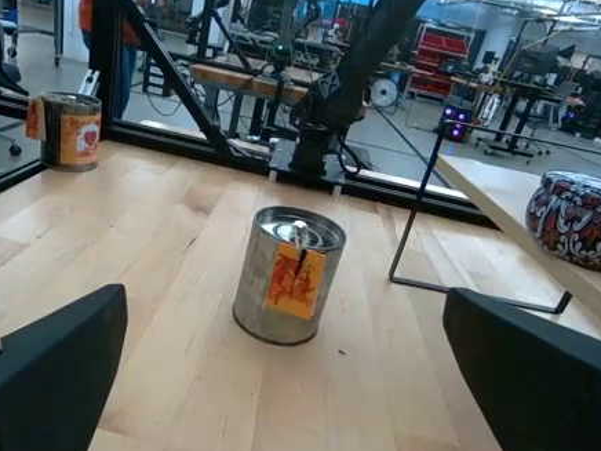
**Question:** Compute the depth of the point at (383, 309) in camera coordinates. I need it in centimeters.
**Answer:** 45.6 cm

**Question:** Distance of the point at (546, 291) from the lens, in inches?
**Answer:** 23.2 in

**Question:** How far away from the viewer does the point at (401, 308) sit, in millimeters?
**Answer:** 468 mm

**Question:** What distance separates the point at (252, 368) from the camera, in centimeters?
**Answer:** 32.8 cm

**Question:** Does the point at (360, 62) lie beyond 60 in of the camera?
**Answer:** No

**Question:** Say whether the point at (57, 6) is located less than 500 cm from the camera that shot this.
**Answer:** Yes

